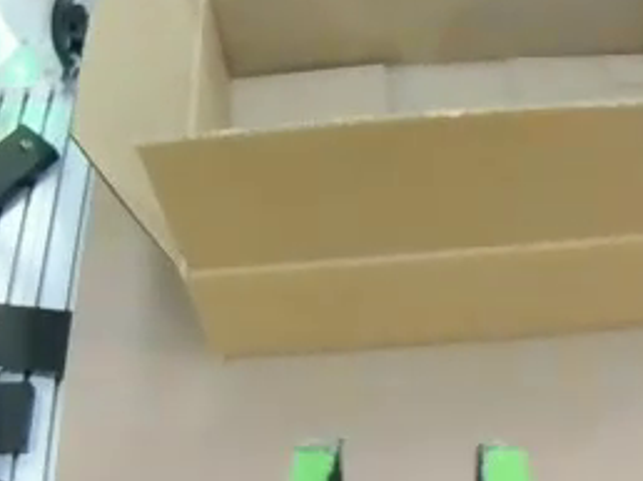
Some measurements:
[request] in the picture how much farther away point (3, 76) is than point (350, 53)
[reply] around 24.2 cm
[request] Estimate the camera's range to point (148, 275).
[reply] around 62.1 cm
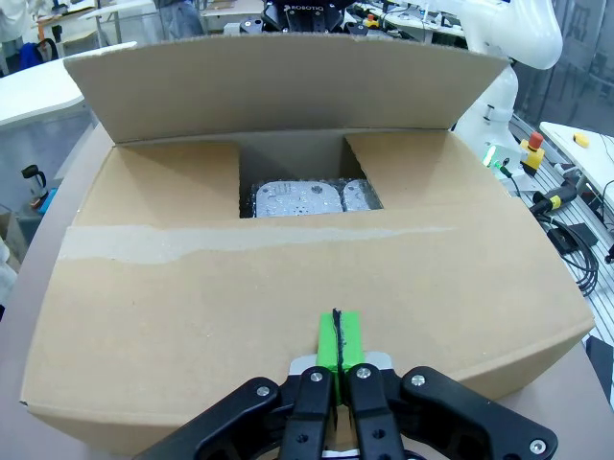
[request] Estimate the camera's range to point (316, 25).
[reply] around 28.9 cm
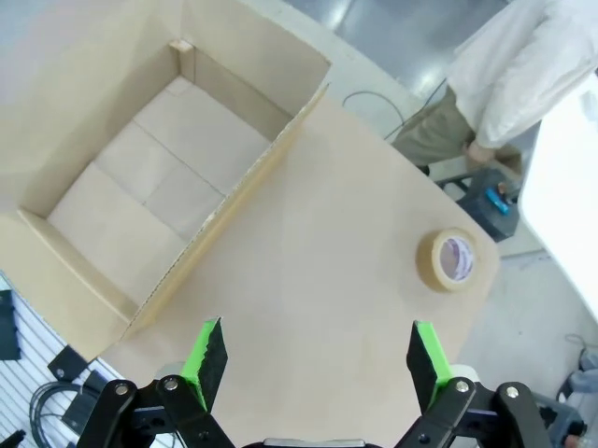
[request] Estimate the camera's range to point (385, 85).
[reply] around 175.1 cm
